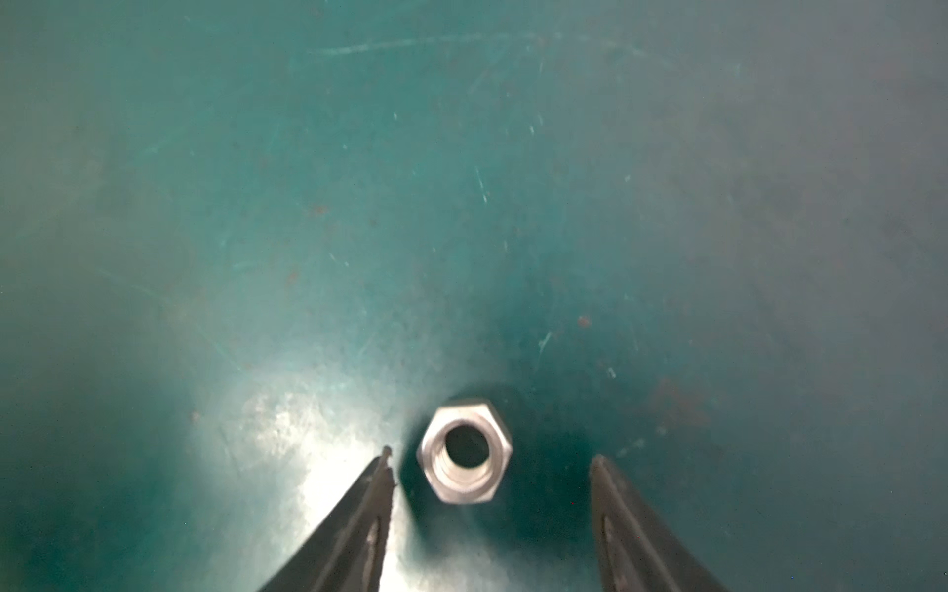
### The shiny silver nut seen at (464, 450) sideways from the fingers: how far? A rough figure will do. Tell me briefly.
From here, 5 mm to the left.

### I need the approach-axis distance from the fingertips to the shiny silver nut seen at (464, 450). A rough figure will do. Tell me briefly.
Estimated 10 mm.

